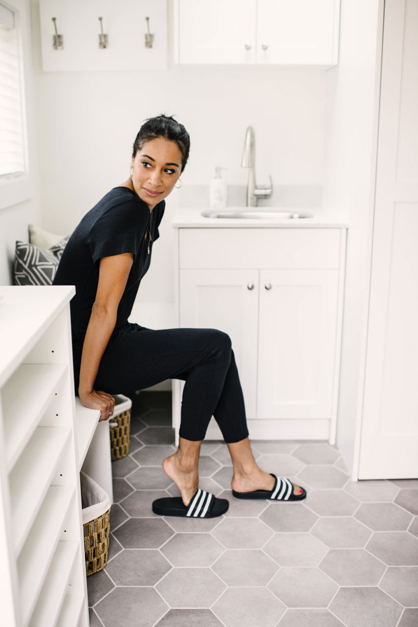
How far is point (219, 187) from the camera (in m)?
2.871
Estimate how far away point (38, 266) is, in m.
2.295
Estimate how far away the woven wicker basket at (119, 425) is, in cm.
250.6
